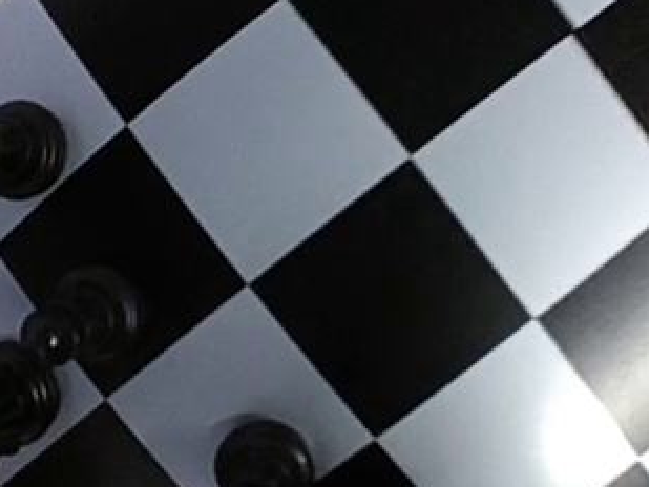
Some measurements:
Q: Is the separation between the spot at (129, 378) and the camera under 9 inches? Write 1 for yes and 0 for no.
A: 1
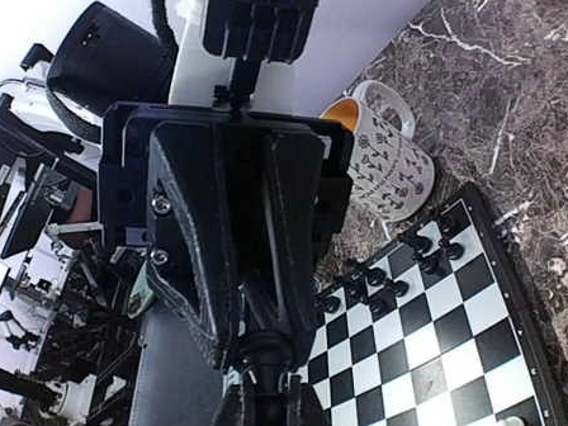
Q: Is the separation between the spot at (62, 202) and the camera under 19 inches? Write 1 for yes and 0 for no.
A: 0
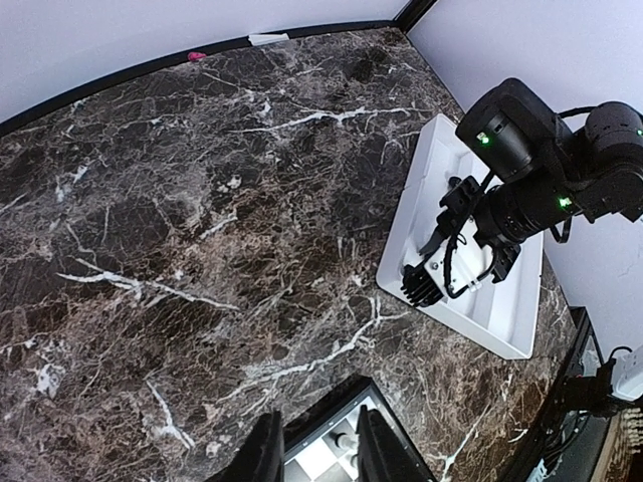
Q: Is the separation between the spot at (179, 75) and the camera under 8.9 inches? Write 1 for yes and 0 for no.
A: 0
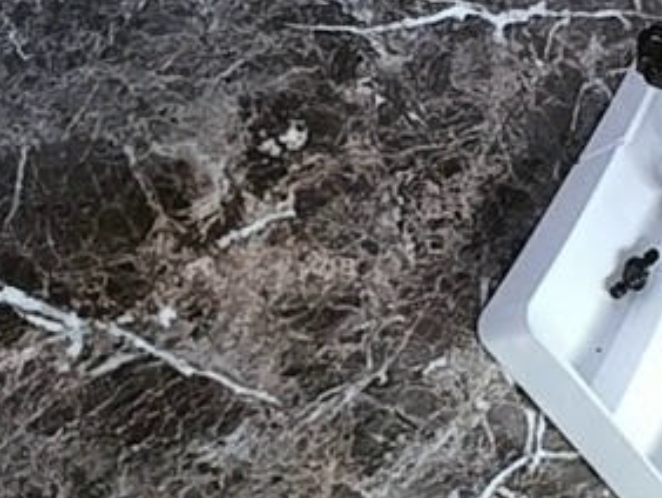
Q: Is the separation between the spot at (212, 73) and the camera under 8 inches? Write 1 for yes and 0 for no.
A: 0
